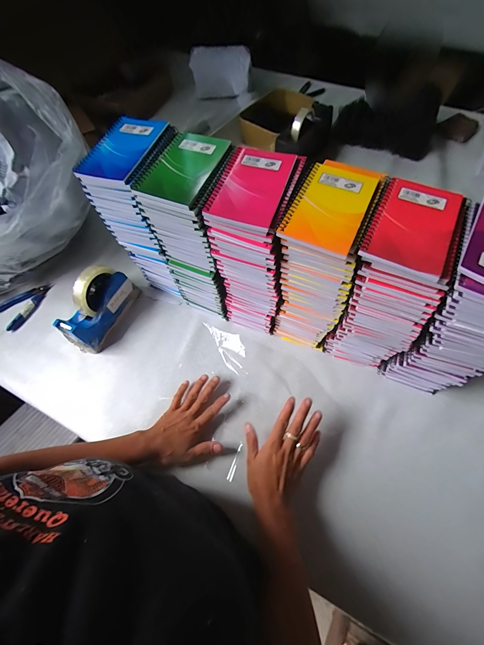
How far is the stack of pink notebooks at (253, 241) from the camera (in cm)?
46.2
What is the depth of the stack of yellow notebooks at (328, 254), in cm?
44.7
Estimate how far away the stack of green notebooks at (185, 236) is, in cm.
48.1
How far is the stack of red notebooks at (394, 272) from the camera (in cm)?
42.6
